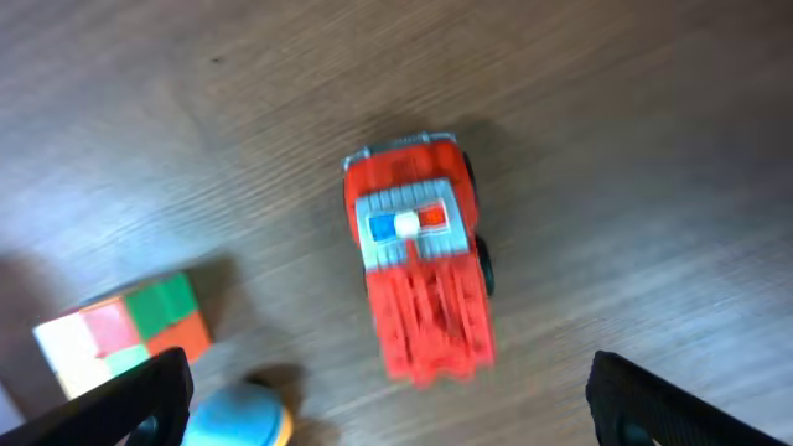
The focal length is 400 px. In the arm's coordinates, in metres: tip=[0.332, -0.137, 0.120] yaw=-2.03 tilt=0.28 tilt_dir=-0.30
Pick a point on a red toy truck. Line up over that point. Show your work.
Red toy truck: at (421, 273)
Going straight down, the gripper lands at: (400, 290)
Offset right in the picture: about 0.009 m
Offset up in the picture: about 0.008 m
Picture right, in the arm's axes = (cos(yaw), sin(yaw)) = (cos(-2.03), sin(-2.03)) = (-0.443, -0.896)
Picture up, in the arm's axes = (-sin(yaw), cos(yaw)) = (0.896, -0.443)
Move = offset right * picture right + offset up * picture up = 0.009 * (-0.443, -0.896) + 0.008 * (0.896, -0.443) = (0.003, -0.012) m
New position = tip + move = (0.332, -0.137) + (0.003, -0.012) = (0.335, -0.149) m
Length of the move = sqrt(0.003^2 + (-0.012)^2) = 0.012 m
Lined up already (within 0.02 m)? 0.012 < 0.02, so yes
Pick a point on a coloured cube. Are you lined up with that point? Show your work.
Coloured cube: at (124, 328)
Going straight down, the gripper lands at: (400, 290)
Offset right in the picture: about -0.133 m
Offset up in the picture: about -0.031 m
Picture right, in the arm's axes = (cos(yaw), sin(yaw)) = (cos(-2.03), sin(-2.03)) = (-0.443, -0.896)
Picture up, in the arm's axes = (-sin(yaw), cos(yaw)) = (0.896, -0.443)
Move = offset right * picture right + offset up * picture up = -0.133 * (-0.443, -0.896) + (-0.031) * (0.896, -0.443) = (0.031, 0.133) m
New position = tip + move = (0.332, -0.137) + (0.031, 0.133) = (0.363, -0.004) m
Length of the move = sqrt(0.031^2 + 0.133^2) = 0.137 m
Lined up (within 0.02 m)? 0.137 >= 0.02, so no
